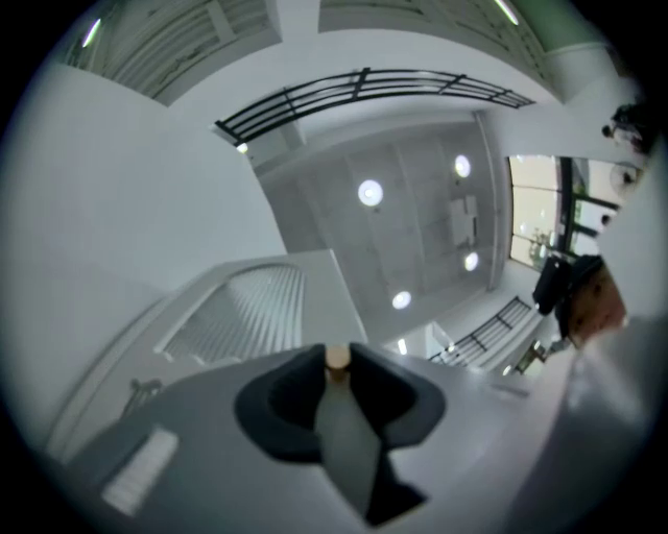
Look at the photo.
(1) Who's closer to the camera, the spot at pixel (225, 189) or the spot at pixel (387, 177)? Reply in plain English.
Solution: Checking the spot at pixel (225, 189) against the spot at pixel (387, 177), the one with less depth is the spot at pixel (225, 189).
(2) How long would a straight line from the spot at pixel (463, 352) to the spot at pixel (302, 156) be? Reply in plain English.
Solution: The distance separating the spot at pixel (463, 352) and the spot at pixel (302, 156) is roughly 7.47 m.
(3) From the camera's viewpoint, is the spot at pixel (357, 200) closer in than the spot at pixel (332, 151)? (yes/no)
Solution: No
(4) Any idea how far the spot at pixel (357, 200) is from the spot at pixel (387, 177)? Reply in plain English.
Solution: The distance of the spot at pixel (357, 200) from the spot at pixel (387, 177) is about 0.99 m.
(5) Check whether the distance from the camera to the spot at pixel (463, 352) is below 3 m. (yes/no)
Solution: No
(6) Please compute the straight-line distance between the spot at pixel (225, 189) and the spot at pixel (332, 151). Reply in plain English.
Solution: The spot at pixel (332, 151) lies at a distance from the spot at pixel (225, 189) of about 3.01 m.
